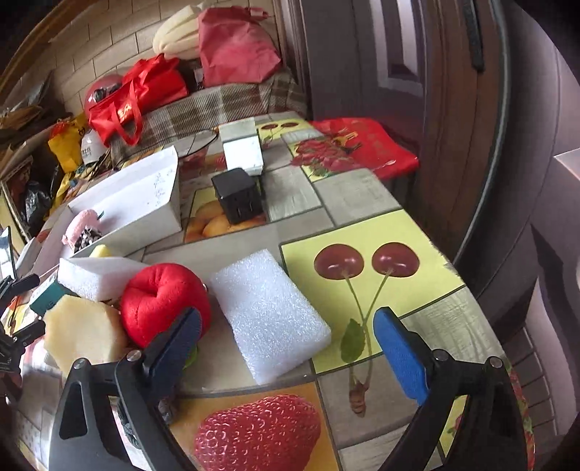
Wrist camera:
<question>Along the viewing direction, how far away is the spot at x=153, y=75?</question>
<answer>approx. 46.9 cm</answer>
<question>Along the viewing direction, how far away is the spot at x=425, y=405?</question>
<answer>approx. 4.2 cm</answer>
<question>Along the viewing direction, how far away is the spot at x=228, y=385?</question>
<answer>approx. 11.6 cm</answer>
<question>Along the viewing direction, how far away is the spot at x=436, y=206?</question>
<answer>approx. 29.2 cm</answer>
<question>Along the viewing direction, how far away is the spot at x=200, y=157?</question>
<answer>approx. 40.6 cm</answer>
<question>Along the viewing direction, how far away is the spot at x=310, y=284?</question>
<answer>approx. 16.3 cm</answer>
